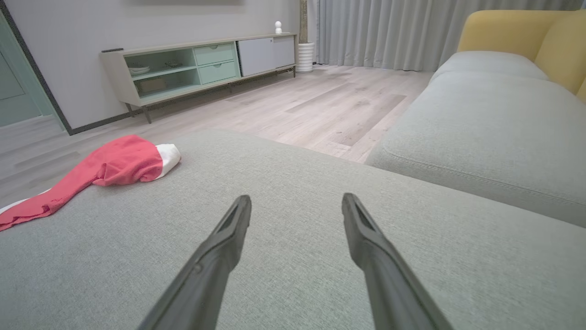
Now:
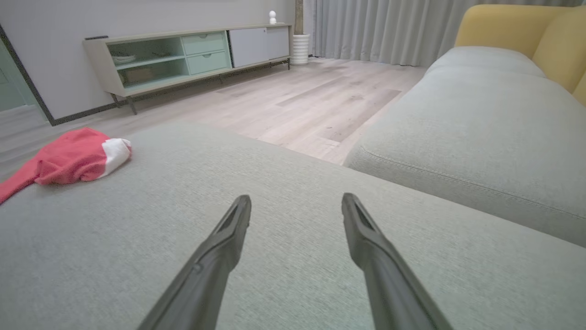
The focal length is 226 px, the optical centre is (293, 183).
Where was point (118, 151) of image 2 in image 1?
[172, 155]
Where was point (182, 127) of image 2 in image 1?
[216, 133]
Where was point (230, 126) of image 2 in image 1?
[244, 133]
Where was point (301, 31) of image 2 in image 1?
[305, 39]
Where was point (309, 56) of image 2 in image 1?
[313, 63]
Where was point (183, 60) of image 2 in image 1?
[195, 70]
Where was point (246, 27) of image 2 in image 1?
[253, 38]
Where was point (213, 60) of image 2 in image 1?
[223, 69]
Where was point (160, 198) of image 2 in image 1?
[220, 195]
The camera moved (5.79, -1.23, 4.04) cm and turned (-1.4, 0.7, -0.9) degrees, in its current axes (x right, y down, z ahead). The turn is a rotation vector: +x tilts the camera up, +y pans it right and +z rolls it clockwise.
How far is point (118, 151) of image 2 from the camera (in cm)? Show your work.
Same point in image 1: (172, 155)
Lens distortion: small
Corrected for the turn = (172, 155) rotated by (1.4, -0.7, 0.9) degrees = (169, 147)
Disparity in x = 169 − 118 = 51 px
Pixels from centre = 169 − 293 = -124 px
Depth = (focal length × move right − pixels from centre × move ahead) / disparity = (226 × 5.79 − (-124) × 4.04) / 51 = (1308.54 − (-500.96)) / 51 = 1809.5 / 51 = 35.5 cm
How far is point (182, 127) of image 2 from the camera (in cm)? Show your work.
Same point in image 1: (216, 133)
Lens distortion: small
Corrected for the turn = (216, 133) rotated by (1.4, -0.7, 0.9) degrees = (213, 126)
Disparity in x = 213 − 182 = 31 px
Pixels from centre = 213 − 293 = -80 px
Depth = (focal length × move right − pixels from centre × move ahead) / disparity = (226 × 5.79 − (-80) × 4.04) / 31 = (1308.54 − (-323.2)) / 31 = 1631.74 / 31 = 52.6 cm
